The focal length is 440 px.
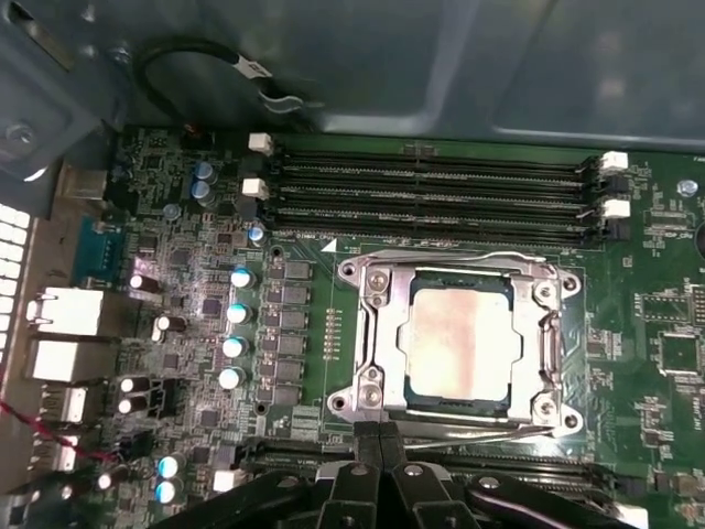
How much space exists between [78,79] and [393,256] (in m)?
0.129

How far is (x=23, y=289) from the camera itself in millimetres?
156

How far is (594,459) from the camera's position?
0.173 m

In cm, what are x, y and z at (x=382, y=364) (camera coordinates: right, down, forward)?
(1.3, 3.8, 17.6)

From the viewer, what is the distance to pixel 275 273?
18.9 centimetres

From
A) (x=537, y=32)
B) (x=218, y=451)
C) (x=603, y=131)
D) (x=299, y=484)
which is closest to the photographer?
(x=299, y=484)

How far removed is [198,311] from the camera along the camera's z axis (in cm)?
18.8

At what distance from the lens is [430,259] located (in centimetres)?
18.3

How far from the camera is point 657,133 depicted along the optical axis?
184 millimetres

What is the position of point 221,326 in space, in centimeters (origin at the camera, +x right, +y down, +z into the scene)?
(-5.5, 2.5, 18.7)

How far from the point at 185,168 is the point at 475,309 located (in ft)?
0.469

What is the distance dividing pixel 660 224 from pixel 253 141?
0.179 m

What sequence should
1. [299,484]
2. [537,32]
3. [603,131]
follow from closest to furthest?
1. [299,484]
2. [537,32]
3. [603,131]

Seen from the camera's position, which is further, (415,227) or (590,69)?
(415,227)

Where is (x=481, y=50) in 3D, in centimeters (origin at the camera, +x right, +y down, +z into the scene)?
(4.3, -7.2, 14.2)

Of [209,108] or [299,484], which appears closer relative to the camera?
[299,484]

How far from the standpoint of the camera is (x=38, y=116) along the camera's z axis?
13.2 cm

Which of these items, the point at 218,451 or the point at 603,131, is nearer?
the point at 218,451

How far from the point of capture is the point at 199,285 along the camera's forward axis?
0.190 m

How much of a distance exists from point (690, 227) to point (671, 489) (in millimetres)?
108

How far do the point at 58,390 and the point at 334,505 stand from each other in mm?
135

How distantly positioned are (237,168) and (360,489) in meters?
0.149

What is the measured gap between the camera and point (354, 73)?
0.529ft
